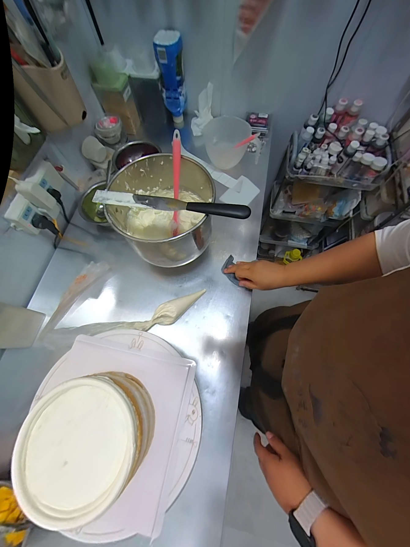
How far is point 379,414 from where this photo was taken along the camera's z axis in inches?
6.57

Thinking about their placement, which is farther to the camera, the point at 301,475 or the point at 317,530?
the point at 301,475

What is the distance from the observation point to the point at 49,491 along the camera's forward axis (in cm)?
23.9

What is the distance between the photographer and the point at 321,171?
0.753 metres

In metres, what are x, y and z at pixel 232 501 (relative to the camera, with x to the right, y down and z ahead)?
(0.139, 1.130, 1.037)

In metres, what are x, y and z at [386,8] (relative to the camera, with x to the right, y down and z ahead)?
(0.426, -0.621, 0.490)

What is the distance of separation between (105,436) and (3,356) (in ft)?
1.669

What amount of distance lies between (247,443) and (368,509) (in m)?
1.162

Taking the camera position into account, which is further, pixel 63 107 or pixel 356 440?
pixel 63 107

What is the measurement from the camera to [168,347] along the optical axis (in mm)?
390

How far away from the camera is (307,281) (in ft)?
1.533

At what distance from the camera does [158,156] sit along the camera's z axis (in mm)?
482

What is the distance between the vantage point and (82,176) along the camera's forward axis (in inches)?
27.93

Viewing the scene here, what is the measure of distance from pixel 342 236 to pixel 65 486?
1235 mm

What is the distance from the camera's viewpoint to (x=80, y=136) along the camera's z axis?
675 mm

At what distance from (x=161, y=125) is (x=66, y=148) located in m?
0.409

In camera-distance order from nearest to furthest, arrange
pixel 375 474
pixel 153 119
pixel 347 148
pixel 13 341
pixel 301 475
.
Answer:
pixel 375 474
pixel 301 475
pixel 13 341
pixel 347 148
pixel 153 119

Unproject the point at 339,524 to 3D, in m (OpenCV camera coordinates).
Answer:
(0.174, 0.325, 0.271)

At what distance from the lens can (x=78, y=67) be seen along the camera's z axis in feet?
2.127

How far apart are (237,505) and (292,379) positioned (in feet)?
4.110

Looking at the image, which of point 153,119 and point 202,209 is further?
point 153,119

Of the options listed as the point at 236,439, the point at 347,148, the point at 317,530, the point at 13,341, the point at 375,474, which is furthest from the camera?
the point at 236,439

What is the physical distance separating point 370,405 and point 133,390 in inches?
11.01
